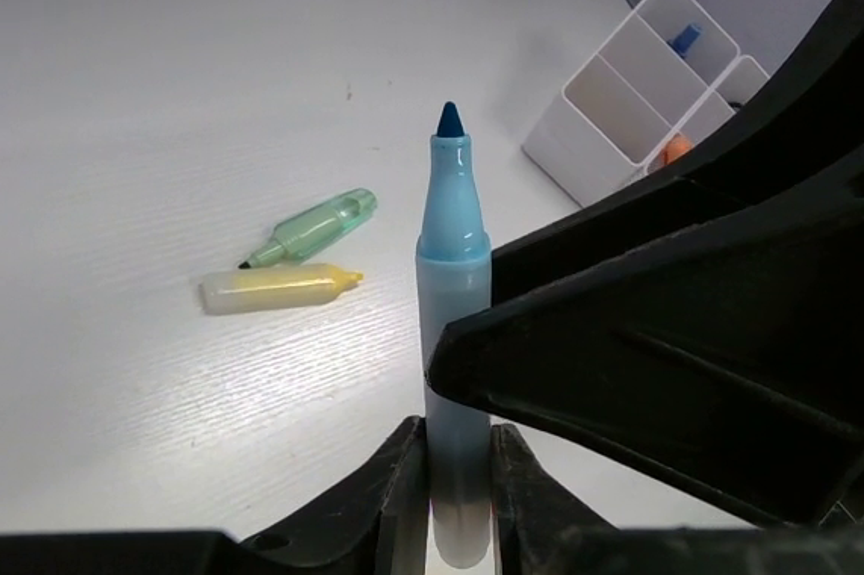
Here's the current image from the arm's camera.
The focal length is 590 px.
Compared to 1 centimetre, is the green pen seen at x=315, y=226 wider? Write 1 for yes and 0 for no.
1
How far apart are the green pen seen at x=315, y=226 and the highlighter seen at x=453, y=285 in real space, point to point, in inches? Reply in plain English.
The direct distance between the green pen seen at x=315, y=226 and the highlighter seen at x=453, y=285 works out to 12.9 inches.
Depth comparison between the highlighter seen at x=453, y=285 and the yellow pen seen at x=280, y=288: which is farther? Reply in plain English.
Depth comparison of the highlighter seen at x=453, y=285 and the yellow pen seen at x=280, y=288: the farther is the yellow pen.
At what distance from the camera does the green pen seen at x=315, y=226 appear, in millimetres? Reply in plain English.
Looking through the camera, the green pen seen at x=315, y=226 is about 406 millimetres away.
